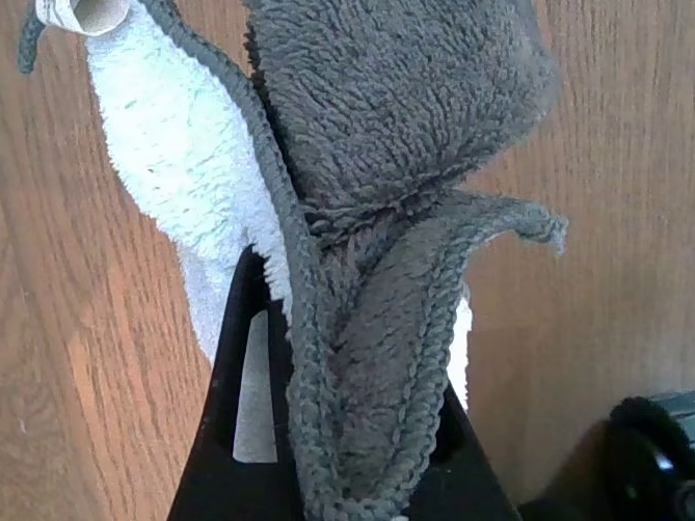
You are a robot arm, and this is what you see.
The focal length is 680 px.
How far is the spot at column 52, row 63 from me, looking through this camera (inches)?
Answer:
16.2
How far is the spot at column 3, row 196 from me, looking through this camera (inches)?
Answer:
17.0
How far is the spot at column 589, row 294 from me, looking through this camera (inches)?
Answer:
21.3
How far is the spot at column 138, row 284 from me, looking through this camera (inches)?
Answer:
18.7
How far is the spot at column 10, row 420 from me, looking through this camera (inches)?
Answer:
19.5
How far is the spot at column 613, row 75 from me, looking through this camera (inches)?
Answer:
19.2
